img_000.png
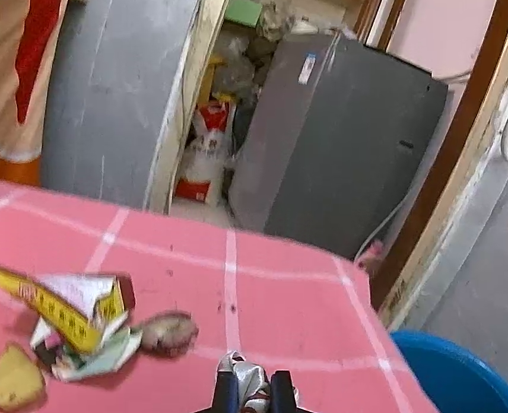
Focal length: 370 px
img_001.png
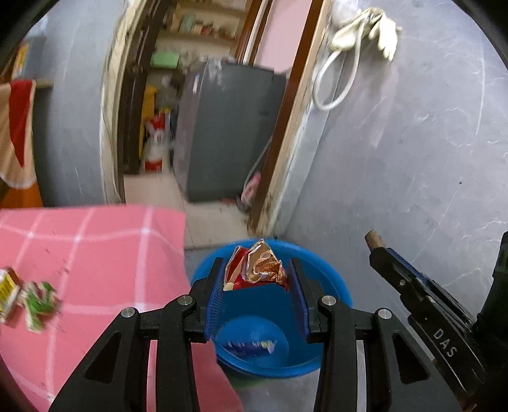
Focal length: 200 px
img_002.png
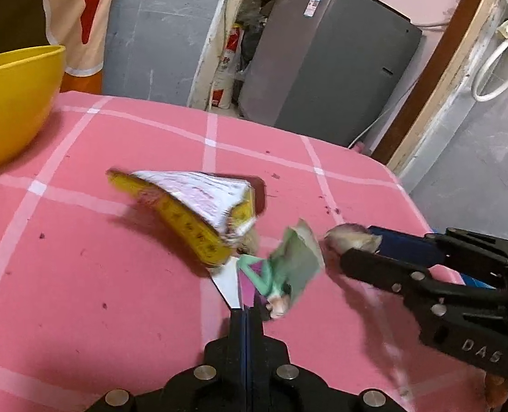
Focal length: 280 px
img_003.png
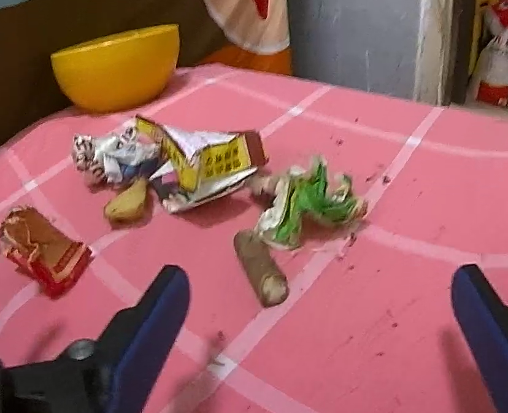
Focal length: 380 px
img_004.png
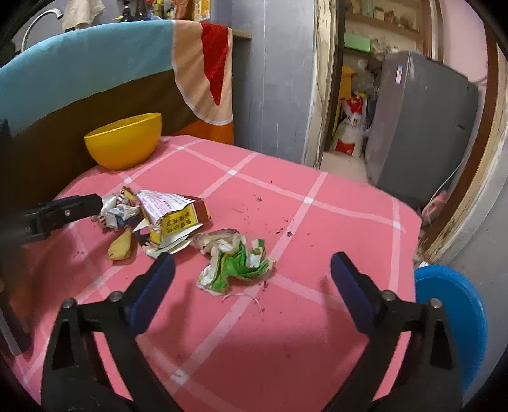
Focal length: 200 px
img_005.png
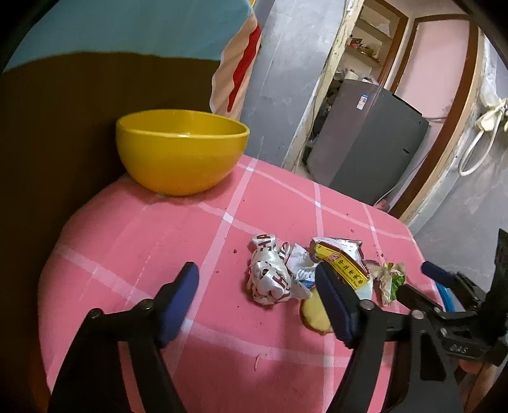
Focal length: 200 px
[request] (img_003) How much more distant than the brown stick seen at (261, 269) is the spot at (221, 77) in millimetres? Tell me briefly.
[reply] Something like 214 mm.
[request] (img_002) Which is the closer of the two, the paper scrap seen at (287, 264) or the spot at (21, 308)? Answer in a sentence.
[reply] The spot at (21, 308) is in front.
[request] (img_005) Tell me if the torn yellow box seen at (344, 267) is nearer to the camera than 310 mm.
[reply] Yes.
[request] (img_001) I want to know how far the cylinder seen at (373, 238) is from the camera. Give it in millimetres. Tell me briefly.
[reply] Roughly 140 mm from the viewpoint.
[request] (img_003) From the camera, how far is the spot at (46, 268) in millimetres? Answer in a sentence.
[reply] The spot at (46, 268) sits about 163 mm away.
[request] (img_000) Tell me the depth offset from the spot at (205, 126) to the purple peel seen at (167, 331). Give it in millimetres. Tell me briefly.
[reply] -1385 mm.
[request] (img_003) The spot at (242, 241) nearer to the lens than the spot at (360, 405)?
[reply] No.
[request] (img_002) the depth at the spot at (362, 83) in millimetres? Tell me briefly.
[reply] Depth: 1049 mm.
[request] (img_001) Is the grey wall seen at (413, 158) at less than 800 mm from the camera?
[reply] Yes.
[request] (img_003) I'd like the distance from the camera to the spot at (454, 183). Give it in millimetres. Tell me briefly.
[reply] 204 mm or so.
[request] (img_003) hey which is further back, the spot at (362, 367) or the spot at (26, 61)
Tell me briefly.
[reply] Looks like the spot at (26, 61).
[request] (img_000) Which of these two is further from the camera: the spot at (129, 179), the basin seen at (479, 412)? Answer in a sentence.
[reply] The spot at (129, 179) is further.
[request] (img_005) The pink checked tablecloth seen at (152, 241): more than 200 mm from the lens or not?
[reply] No.
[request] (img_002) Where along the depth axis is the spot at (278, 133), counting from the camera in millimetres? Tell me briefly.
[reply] Around 298 mm.
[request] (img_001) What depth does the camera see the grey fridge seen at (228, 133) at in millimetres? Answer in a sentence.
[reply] The camera is 996 mm from the grey fridge seen at (228, 133).
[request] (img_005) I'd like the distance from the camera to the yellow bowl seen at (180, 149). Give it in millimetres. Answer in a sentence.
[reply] I'd say 127 mm.
